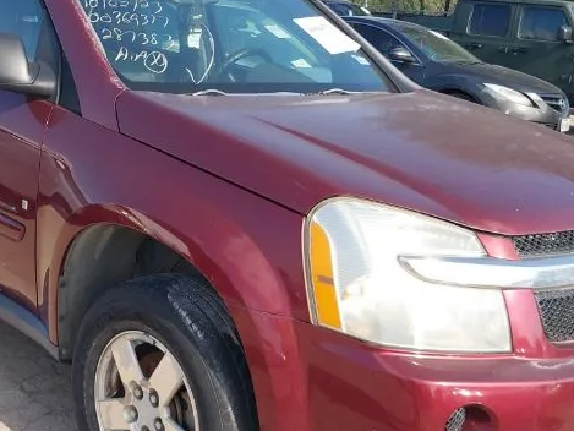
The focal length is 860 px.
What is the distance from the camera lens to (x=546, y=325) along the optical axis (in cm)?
215

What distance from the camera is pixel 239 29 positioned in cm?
340

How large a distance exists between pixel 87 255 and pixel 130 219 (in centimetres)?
35

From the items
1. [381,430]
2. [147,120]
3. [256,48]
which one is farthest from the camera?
[256,48]

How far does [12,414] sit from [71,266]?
835mm

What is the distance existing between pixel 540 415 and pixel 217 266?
856mm

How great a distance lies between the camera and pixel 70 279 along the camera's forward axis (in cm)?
275

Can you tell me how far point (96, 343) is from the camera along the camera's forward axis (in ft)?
8.47

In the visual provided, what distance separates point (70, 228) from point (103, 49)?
2.03 feet

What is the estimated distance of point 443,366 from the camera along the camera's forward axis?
2016mm

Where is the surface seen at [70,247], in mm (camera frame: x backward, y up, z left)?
(-2685, -103, 686)

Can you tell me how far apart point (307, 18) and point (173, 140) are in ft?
4.76

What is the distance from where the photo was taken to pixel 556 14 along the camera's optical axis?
1311 centimetres

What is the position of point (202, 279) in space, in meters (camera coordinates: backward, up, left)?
(-2.43, -0.18, 0.24)

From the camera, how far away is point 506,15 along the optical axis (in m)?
13.3

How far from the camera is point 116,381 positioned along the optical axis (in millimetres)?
2657

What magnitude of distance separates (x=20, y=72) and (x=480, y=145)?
4.81ft

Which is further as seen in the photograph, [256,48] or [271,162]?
[256,48]

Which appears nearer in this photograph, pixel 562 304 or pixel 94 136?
pixel 562 304

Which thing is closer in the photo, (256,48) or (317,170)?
(317,170)

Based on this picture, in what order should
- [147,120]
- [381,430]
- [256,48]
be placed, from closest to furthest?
[381,430] < [147,120] < [256,48]

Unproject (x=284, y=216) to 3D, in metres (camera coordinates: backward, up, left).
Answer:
(-2.15, 0.00, 0.01)

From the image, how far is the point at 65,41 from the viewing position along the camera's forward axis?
2842 mm
